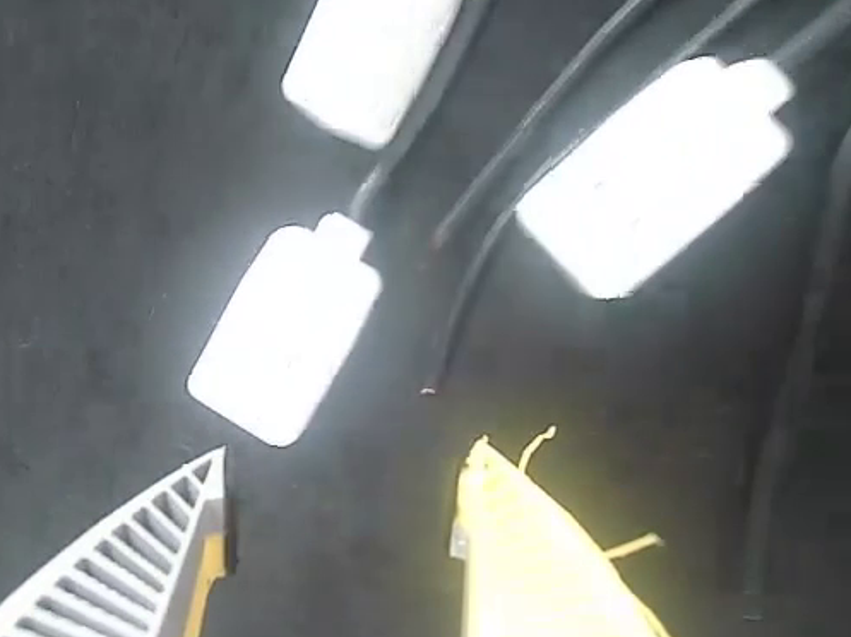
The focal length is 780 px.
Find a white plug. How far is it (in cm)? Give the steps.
Location: (699, 136)
Edges: (617, 111), (716, 220)
Size in the image = √((716 - 617)² + (220 - 111)²) = 147 px
Actual size ≈ 3.2 cm
Distance from the camera = focal length · actual size / size in the image = 780 · 3.2 / 147 = 17.0 cm
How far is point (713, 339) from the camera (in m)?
0.18
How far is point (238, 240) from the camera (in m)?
0.21
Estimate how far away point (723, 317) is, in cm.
18.0
